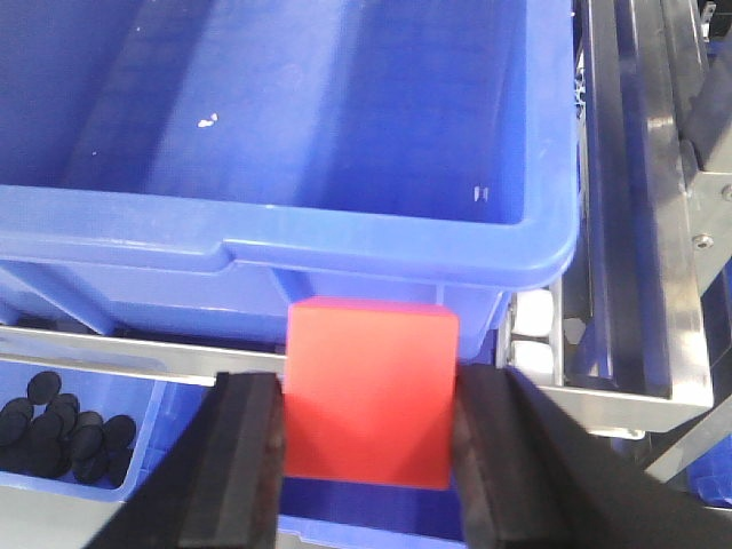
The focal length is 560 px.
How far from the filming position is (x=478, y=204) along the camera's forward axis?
1.263ft

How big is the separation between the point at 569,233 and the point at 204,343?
240 millimetres

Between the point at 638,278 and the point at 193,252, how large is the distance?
292mm

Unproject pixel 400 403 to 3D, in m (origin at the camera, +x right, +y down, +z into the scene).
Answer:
(0.007, 0.029, 0.108)

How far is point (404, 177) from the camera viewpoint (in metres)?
0.400

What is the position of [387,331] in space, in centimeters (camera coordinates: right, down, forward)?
(0.4, 1.5, 10.7)

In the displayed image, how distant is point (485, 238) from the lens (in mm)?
186

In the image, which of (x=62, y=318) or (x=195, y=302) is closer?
(x=195, y=302)

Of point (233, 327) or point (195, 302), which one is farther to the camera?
point (233, 327)

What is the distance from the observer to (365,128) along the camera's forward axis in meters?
0.424

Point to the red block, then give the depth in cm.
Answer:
[370,388], 10.8 cm

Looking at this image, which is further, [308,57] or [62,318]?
[308,57]

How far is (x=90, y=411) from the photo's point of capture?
33.29 inches

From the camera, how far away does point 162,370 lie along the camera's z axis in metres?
0.388

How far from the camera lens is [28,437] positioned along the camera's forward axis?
0.843 metres

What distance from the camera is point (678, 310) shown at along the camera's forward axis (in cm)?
32.3

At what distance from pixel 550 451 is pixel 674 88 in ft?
1.322

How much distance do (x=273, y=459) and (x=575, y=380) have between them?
268 millimetres
